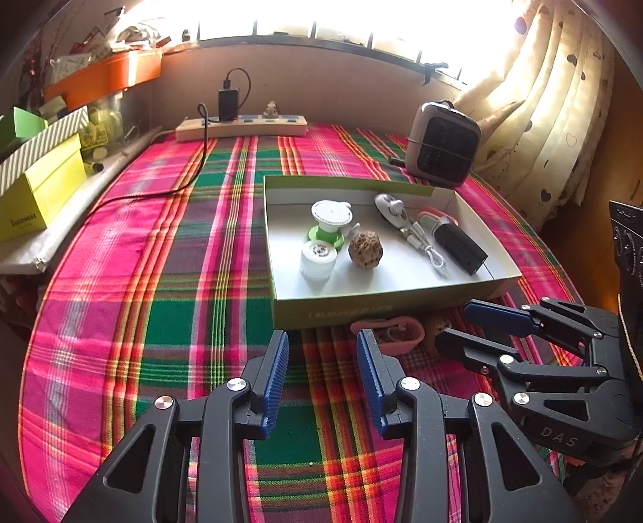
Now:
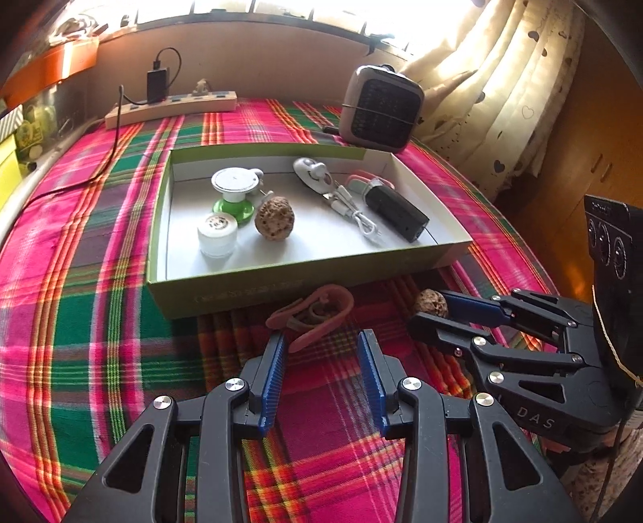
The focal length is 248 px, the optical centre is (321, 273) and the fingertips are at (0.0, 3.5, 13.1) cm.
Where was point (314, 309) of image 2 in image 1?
[391, 333]
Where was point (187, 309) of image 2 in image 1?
[299, 322]
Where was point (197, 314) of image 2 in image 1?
[303, 327]
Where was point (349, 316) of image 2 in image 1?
[421, 343]
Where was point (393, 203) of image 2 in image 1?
[458, 240]
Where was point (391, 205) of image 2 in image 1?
[456, 241]
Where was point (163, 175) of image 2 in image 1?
[254, 198]
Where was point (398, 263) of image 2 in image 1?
[462, 296]
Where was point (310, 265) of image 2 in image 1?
[398, 294]
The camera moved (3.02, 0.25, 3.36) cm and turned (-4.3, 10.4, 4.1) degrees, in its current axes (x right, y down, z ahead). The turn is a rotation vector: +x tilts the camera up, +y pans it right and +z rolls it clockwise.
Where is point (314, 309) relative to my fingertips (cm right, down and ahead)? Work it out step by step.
In image 1: (391, 333)
Lens distortion: too large to triangulate
Depth ≈ 13.7 cm
Right of the camera = (x - centre x) * depth / focal length = (314 - 321) * 13.7 / 248 = -0.4 cm
Down from the camera = (y - centre y) * depth / focal length = (309 - 273) * 13.7 / 248 = 2.0 cm
Offset = (right, down, depth) - fingertips = (-0.4, 2.0, 13.7) - (0.0, 3.5, 13.1) = (-0.4, -1.5, 0.6) cm
Would closing now pinch that exact spot? maybe
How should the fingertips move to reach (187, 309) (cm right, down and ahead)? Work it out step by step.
In image 1: (299, 322)
Lens distortion: too large to triangulate
Depth ≈ 11.5 cm
Right of the camera ≈ -7.0 cm
Down from the camera ≈ 1.8 cm
Offset = (right, down, depth) - fingertips = (-7.0, 1.8, 11.5) - (0.0, 3.5, 13.1) = (-7.0, -1.7, -1.6) cm
Would closing now pinch that exact spot? no
